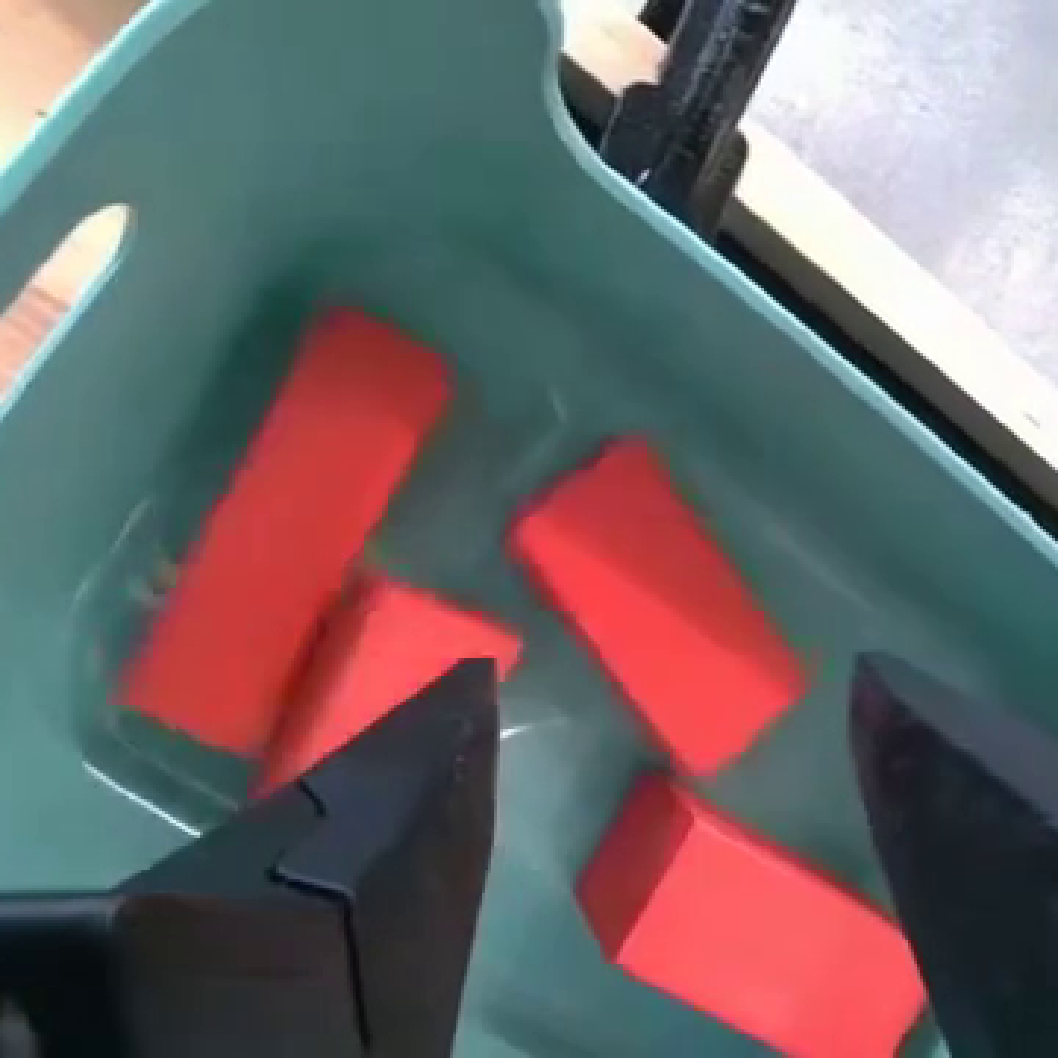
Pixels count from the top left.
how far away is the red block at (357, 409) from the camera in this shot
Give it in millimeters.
165 mm
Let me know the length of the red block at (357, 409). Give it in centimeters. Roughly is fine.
8 cm
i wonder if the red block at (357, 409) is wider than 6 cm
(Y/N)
N
